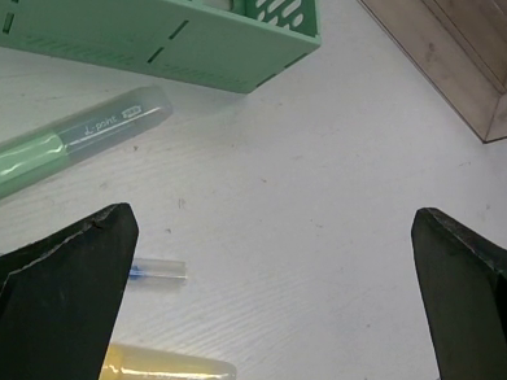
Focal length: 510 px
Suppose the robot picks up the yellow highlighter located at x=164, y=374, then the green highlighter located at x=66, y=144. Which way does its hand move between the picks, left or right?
left
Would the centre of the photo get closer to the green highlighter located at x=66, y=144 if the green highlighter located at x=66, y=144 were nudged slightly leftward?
no
